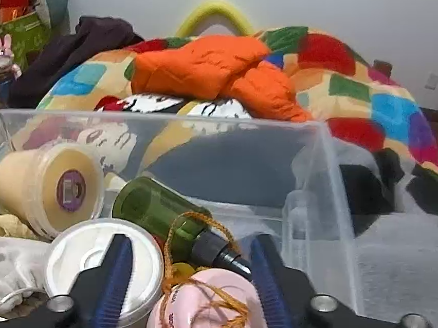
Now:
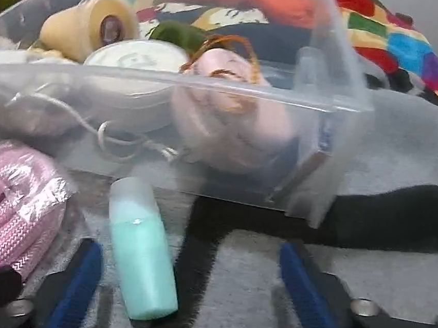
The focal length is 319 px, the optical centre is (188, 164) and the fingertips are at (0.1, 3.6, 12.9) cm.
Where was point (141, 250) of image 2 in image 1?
out of view
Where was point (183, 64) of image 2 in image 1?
[157, 279]
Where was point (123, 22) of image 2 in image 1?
[84, 177]
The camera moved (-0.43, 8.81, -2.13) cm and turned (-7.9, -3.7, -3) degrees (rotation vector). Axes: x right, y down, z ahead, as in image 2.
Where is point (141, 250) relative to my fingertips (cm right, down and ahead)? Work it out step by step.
In image 1: out of view, so can't triangulate
Depth ≈ 13.0 cm
Right of the camera = (x - centre x) · depth / focal length = (141 - 188) · 13.0 / 319 = -1.9 cm
Down from the camera = (y - centre y) · depth / focal length = (250 - 164) · 13.0 / 319 = 3.5 cm
From the fingertips = (right, down, depth) - fingertips = (-1.9, 3.5, 13.0) - (0.1, 3.6, 12.9) = (-2.0, -0.1, 0.1) cm
Between the fingers? maybe
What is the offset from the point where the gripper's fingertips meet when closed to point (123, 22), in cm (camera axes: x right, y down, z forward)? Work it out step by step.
In image 1: (84, 177)
Lens distortion: too large to triangulate
Depth ≈ 23.2 cm
Right of the camera ≈ -5.2 cm
Down from the camera ≈ -11.4 cm
From the fingertips = (right, down, depth) - fingertips = (-5.2, -11.4, 23.2) - (0.1, 3.6, 12.9) = (-5.3, -15.0, 10.3) cm
Between the fingers? no
